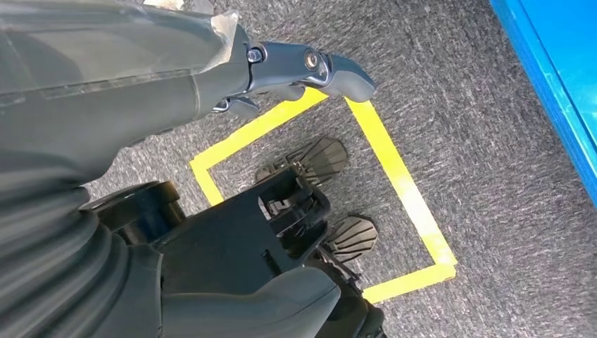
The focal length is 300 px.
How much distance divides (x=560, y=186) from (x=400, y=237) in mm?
270

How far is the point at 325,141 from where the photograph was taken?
1.830ft

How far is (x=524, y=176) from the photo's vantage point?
500 mm

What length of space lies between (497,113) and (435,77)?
0.114 m

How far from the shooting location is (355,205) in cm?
57.8

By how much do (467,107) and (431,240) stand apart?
0.803ft

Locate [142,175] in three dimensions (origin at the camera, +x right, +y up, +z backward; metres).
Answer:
(-0.346, -0.020, -0.668)

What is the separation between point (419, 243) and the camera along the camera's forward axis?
56.7cm

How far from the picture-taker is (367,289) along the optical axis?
2.002ft

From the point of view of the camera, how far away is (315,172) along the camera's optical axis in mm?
565

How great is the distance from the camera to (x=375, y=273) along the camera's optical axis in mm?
600

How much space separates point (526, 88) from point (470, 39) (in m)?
0.116

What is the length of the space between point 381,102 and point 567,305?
0.486 metres

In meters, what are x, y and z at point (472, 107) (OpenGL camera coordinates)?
(0.284, 0.097, -0.494)

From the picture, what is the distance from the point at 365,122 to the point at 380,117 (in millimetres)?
26

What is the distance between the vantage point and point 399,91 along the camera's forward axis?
51.5 cm

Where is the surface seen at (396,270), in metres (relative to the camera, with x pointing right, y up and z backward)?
(0.190, -0.202, -0.589)

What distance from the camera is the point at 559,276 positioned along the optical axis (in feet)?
1.718
